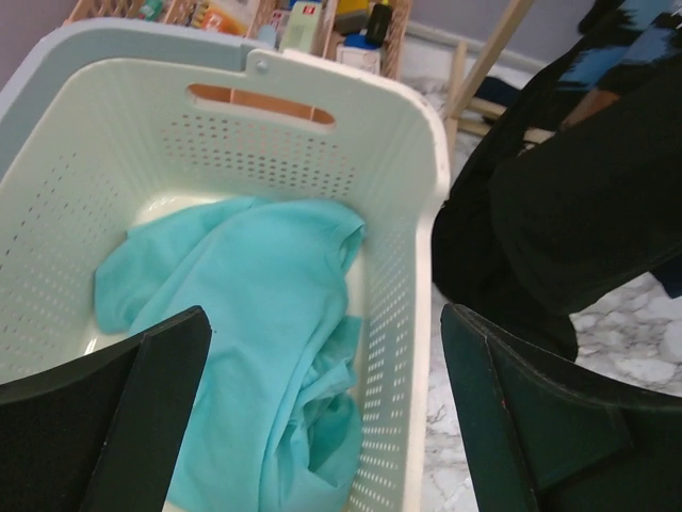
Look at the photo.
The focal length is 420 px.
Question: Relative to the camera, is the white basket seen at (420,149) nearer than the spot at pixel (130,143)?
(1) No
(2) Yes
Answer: 2

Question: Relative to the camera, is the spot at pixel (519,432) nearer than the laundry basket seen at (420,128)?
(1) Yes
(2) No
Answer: 1

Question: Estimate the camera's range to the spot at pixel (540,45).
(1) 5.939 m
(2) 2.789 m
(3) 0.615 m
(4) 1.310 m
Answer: 3

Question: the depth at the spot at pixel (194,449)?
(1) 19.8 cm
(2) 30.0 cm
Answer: 2

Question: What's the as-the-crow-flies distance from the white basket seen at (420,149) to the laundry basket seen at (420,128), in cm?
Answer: 1.5 cm

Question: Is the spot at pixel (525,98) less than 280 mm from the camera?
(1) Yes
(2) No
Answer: 2

